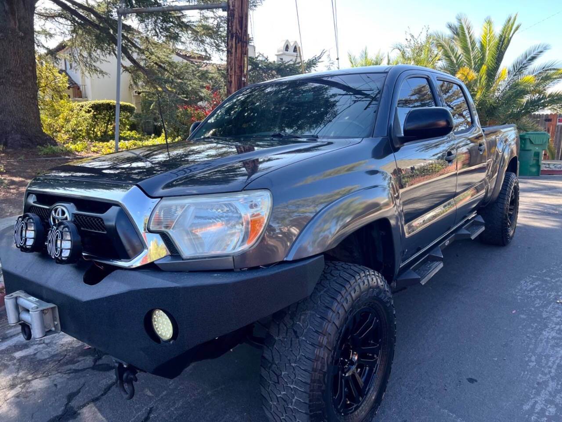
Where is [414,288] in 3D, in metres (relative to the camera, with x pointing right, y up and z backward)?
(1.27, -0.74, -4.17)

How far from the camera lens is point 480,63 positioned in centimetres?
1538

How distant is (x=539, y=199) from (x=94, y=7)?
12250mm

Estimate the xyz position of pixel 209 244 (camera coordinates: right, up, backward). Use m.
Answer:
(-0.28, -0.13, -1.72)

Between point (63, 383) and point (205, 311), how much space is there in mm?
1651

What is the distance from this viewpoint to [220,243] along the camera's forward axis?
1.72 meters

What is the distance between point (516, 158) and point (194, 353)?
510cm

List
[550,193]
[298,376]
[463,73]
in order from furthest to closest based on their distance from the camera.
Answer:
1. [463,73]
2. [550,193]
3. [298,376]

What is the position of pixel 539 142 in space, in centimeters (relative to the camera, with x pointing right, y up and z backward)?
(714, 190, -1207)

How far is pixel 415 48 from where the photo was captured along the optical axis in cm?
1798

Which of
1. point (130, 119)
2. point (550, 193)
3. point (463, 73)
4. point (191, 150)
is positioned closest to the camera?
point (191, 150)

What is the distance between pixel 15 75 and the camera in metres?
10.6

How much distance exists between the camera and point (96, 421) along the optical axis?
232 cm

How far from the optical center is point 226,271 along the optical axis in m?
1.71

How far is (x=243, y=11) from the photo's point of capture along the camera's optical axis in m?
6.02

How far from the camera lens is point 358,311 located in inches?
83.5

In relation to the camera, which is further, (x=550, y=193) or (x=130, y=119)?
(x=130, y=119)

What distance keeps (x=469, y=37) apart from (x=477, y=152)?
13.8 meters

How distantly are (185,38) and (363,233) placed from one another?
1144 centimetres

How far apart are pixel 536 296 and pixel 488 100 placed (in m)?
12.5

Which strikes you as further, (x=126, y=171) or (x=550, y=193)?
(x=550, y=193)

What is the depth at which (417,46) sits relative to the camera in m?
18.0

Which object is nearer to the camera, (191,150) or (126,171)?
(126,171)
